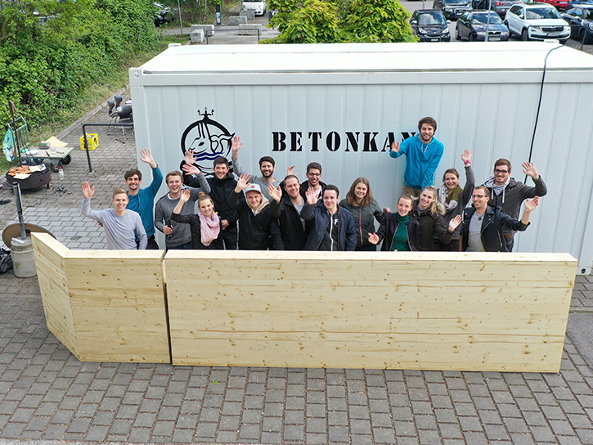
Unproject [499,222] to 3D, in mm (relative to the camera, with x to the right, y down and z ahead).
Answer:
(2318, 5, 6547)

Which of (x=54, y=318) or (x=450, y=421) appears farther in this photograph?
(x=54, y=318)

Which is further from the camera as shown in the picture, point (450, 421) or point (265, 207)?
point (265, 207)

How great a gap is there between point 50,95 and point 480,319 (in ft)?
45.6

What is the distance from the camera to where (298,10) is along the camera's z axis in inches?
495

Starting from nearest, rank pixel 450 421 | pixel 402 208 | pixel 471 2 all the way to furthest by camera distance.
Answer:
pixel 450 421
pixel 402 208
pixel 471 2

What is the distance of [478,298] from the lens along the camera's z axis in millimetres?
5622

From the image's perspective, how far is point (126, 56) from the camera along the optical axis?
74.1 feet

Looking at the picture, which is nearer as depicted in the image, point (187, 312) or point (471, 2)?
point (187, 312)

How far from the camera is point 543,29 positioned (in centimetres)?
2616

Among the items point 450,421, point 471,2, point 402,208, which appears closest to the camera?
point 450,421

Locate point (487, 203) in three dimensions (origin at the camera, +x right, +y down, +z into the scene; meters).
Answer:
(2.27, -0.23, 6.80)

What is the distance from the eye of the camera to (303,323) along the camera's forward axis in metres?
5.80

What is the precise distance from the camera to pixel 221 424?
206 inches

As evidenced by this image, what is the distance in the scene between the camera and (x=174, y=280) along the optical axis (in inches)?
223

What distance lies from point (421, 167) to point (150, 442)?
440 centimetres

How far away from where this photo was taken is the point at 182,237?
6836 mm

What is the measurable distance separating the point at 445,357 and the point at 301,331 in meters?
1.52

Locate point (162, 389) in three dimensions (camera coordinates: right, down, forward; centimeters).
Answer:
(-134, 167, 571)

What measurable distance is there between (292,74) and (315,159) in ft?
3.71

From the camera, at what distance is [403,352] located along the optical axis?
5902mm

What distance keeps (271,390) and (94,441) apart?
1.68m

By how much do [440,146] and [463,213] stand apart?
2.99 ft
